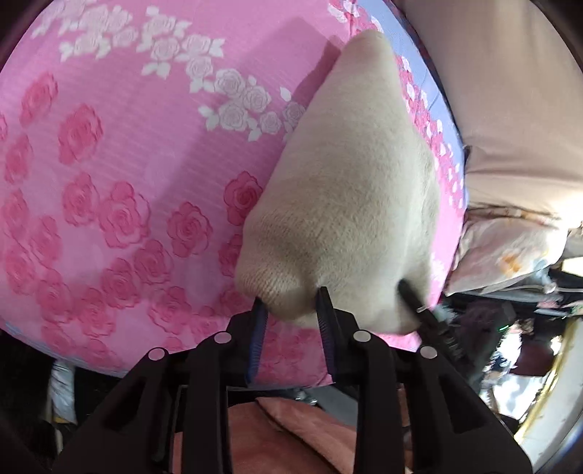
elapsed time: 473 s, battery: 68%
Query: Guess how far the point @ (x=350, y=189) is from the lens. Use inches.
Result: 5.5 inches.
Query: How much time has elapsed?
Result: The elapsed time is 473 s.
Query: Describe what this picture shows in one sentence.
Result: A black gripper reaches toward a bunched-up pale beige cloth lying on a pink floral sheet, with more fabric and clutter around the edges.
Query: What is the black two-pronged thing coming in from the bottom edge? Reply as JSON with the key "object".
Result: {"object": "gripper"}
